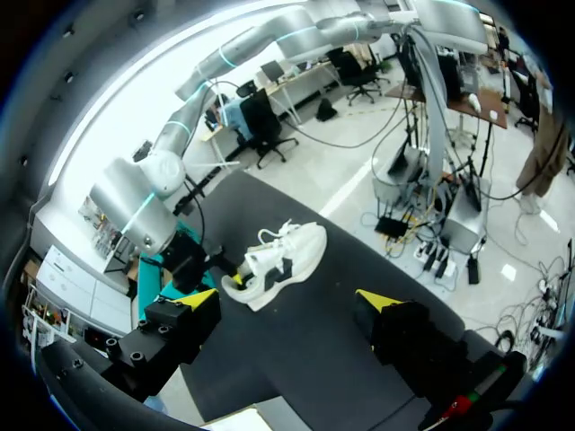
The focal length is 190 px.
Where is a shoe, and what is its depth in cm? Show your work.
Location: (282, 262)
Opposite edges: (245, 303), (309, 222)
Apparent size = sqrt((309 - 245)^2 + (303 - 222)^2) = 103 px
Actual size ≈ 25.6 cm
Distance = focal length * actual size / apparent size = 190 * 25.6 / 103 = 47.2 cm
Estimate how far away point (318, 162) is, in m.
2.043
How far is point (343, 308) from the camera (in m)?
0.368
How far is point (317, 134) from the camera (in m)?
2.454
